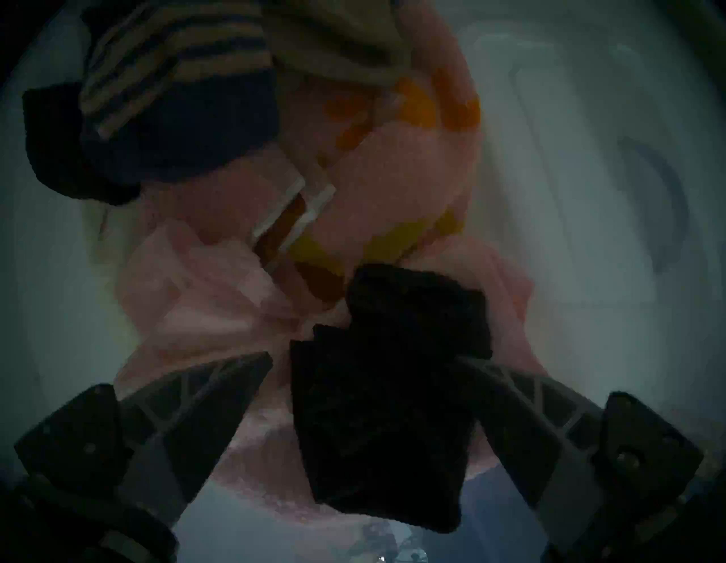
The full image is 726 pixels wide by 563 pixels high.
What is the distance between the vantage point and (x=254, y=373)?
99mm

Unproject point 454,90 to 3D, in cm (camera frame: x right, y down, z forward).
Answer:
(4.7, -9.5, 12.7)

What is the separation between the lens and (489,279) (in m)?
0.116

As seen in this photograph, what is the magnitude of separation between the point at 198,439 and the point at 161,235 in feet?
0.319

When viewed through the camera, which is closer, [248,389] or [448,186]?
[248,389]

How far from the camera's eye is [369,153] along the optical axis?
0.436 ft

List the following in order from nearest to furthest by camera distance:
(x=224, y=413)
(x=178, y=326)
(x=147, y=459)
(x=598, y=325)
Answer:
(x=147, y=459) → (x=224, y=413) → (x=178, y=326) → (x=598, y=325)

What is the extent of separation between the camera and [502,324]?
0.113 metres

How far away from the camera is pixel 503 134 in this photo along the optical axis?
206 mm

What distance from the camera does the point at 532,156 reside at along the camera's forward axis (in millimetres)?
206

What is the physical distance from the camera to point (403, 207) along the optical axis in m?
0.138

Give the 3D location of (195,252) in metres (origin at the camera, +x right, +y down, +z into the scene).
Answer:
(-0.076, -0.013, 0.121)

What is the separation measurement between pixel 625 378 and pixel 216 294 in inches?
12.87

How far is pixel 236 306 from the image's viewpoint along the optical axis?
0.415 ft

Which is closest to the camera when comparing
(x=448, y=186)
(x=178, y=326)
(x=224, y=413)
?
(x=224, y=413)

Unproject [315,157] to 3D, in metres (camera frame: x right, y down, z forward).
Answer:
(-0.023, -0.062, 0.136)

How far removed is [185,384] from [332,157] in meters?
0.117

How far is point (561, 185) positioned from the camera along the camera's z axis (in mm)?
206

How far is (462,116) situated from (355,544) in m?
0.313

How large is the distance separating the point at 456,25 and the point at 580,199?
19.1cm

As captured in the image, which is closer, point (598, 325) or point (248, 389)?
point (248, 389)

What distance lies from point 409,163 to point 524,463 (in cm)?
12.7

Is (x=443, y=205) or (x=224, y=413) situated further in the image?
(x=443, y=205)
